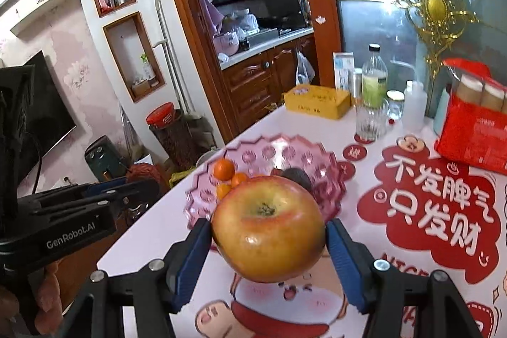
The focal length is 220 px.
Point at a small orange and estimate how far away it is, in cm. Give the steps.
Pixel: (223, 170)
Endpoints: (213, 166), (234, 173)
Size in pixels = √((234 - 213)² + (173 - 166)²) = 22 px
Actual size ≈ 4.1 cm
Depth = focal length × actual size / size in pixels = 220 × 4.1 / 22 = 41.0 cm
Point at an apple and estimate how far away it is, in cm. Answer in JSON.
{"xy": [268, 225], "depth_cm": 10.2}
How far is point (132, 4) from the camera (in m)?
0.936
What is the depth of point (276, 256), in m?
0.097
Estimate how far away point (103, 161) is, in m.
1.082
